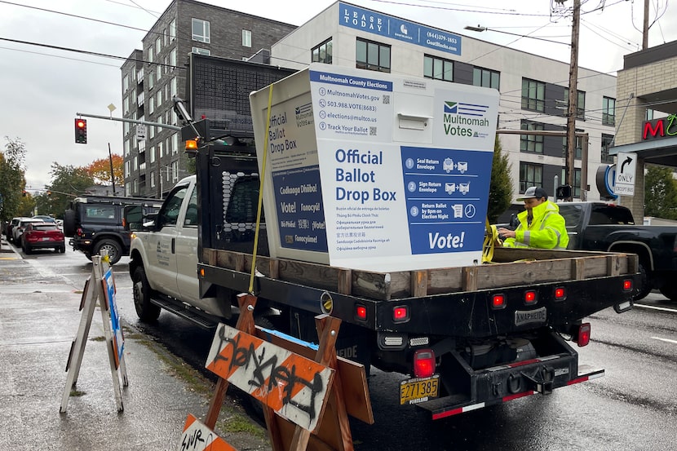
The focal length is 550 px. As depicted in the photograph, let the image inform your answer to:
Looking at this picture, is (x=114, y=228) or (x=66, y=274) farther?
(x=114, y=228)

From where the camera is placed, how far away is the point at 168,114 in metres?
49.8

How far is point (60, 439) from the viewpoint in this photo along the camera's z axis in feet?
12.5

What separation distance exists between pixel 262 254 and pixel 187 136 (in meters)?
1.77

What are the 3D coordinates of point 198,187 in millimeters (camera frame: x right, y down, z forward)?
(-1367, -367, 5344)

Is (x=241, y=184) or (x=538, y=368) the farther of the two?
(x=241, y=184)

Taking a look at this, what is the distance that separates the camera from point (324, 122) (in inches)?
136

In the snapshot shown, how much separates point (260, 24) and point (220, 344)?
50.3 metres

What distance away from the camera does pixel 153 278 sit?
7418 millimetres

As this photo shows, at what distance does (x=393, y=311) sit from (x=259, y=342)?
75 cm

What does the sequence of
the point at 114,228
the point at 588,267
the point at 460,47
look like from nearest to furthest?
the point at 588,267, the point at 114,228, the point at 460,47

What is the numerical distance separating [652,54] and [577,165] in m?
27.0

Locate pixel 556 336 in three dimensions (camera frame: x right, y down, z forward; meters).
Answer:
(1.70, 0.87, 4.27)

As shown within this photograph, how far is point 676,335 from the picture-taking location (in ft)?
24.9

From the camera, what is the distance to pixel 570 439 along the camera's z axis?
4047 mm

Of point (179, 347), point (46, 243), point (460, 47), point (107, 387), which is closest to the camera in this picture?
point (107, 387)

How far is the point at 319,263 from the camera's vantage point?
12.3 feet

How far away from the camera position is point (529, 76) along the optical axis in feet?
131

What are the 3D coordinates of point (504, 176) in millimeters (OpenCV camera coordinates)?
(10007, -2951, 32969)

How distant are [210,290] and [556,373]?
3138 millimetres

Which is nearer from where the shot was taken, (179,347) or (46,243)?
(179,347)

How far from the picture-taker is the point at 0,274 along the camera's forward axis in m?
15.3

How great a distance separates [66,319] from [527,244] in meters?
6.68
